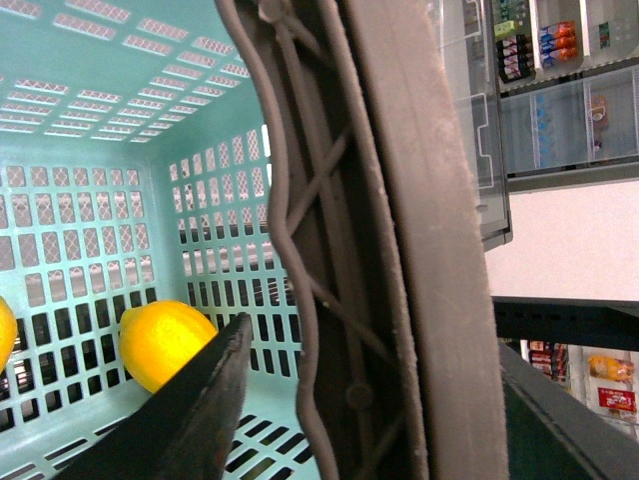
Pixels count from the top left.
the teal basket seen at 90,231 vs point 634,336 nearer ... teal basket seen at 90,231
the teal basket seen at 90,231 / point 118,284 distance (millimetres) ... 46
the bright yellow fruit seen at 164,339 distance from viewpoint (millimetres) ... 292
the bright yellow fruit seen at 164,339 to point 634,336 straight line (millimetres) ... 634
measured depth of point 24,405 (millimetres) ... 266
